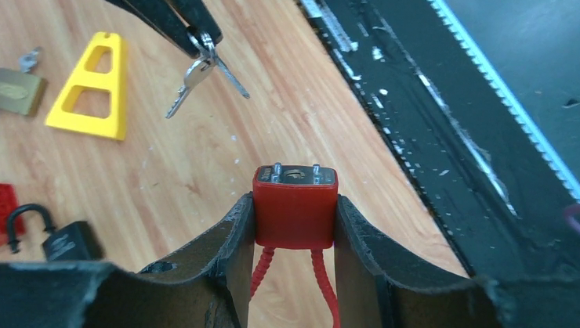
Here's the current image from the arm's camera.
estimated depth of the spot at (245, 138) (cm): 38
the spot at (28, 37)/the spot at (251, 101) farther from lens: spot at (28, 37)
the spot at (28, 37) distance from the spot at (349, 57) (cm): 42
